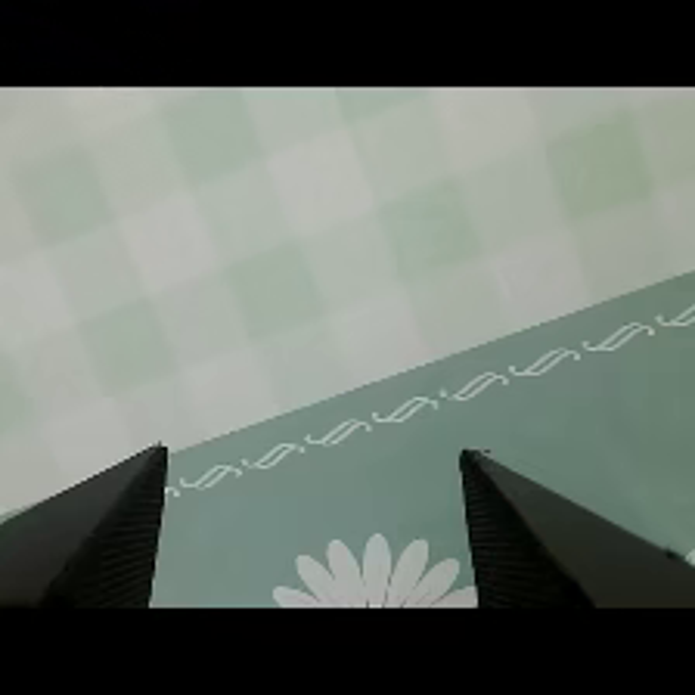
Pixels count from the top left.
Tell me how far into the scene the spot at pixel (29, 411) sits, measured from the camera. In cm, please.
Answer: around 38.6 cm
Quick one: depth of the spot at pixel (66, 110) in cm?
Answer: around 35.1 cm
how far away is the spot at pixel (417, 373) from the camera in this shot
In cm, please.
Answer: around 36.2 cm
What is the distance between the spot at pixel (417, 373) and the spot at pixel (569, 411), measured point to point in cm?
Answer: around 7.3 cm
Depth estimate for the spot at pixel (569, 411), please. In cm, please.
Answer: around 35.2 cm
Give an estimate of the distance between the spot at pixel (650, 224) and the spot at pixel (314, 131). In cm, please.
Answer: around 15.8 cm
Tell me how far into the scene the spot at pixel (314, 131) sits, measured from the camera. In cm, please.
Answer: around 34.2 cm
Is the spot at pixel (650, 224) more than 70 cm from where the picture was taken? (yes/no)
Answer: no
